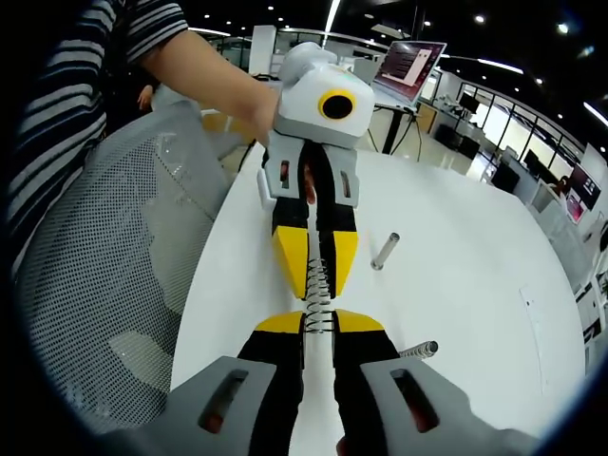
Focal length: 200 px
the spring at x=319, y=322 width:
0.6 in
the metal pin at x=378, y=261 observed depth:
9.3 in
point-to-point distance the metal pin at x=378, y=261–the spring at x=319, y=322:
5.6 in
